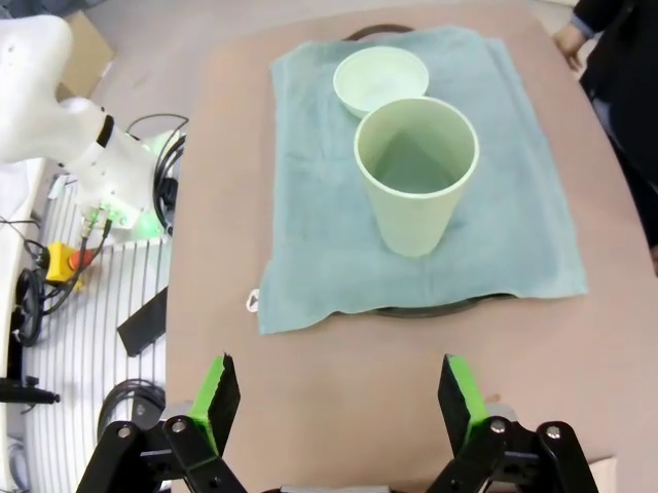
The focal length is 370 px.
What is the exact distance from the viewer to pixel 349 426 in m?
0.342

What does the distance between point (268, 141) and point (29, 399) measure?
0.556 meters

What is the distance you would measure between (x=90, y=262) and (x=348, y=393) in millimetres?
526

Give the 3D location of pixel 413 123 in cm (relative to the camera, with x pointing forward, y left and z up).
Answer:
(28.1, -6.3, 10.6)

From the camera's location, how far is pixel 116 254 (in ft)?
2.069

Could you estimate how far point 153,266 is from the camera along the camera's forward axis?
1.987 ft

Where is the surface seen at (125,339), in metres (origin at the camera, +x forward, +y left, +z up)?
(0.557, 0.355, -0.142)

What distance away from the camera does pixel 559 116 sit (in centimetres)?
41.3

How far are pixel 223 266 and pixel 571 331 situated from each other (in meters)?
0.393

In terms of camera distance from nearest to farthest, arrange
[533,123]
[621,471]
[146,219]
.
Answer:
[621,471], [533,123], [146,219]

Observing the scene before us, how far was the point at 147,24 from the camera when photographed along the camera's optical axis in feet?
7.179

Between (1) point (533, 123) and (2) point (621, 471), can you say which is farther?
(1) point (533, 123)

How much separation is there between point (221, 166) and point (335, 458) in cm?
37.9

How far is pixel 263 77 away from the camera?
515mm

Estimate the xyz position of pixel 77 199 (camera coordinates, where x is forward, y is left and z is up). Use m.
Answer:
(0.590, 0.490, 0.108)

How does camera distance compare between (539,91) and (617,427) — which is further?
(539,91)

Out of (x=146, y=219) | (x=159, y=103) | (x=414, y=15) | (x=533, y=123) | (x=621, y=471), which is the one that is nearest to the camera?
(x=621, y=471)

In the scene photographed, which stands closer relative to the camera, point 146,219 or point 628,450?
point 628,450

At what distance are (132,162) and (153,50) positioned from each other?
2.086 m

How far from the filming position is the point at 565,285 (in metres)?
0.345

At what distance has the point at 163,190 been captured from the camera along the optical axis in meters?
0.609

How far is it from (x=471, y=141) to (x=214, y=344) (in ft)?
1.076

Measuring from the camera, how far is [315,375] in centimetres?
36.5
